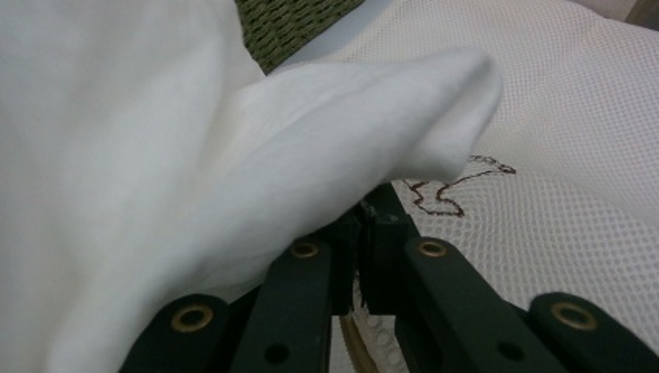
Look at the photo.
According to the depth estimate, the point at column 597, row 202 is 19 cm from the camera.
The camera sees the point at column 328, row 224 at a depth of 8 cm.
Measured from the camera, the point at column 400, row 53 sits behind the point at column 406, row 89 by 23 cm.
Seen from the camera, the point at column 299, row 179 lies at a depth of 8 cm.
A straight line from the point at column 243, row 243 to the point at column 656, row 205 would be 25 cm long.
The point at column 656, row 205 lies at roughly 20 cm from the camera.
